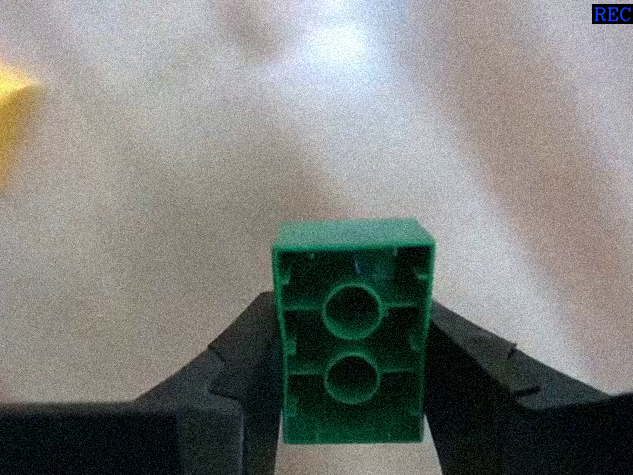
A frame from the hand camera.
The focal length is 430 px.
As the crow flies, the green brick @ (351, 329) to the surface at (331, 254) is 0.6 inches.
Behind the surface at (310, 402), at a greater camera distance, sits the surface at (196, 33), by 1.4 inches.
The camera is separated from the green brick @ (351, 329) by 3.4 inches.
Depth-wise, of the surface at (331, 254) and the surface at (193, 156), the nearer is the surface at (331, 254).
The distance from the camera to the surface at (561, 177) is 5.9 inches.
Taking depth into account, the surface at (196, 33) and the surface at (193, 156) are 1.5 inches apart.
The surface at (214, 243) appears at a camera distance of 5.8 inches.
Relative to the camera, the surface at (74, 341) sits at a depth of 6.0 inches.
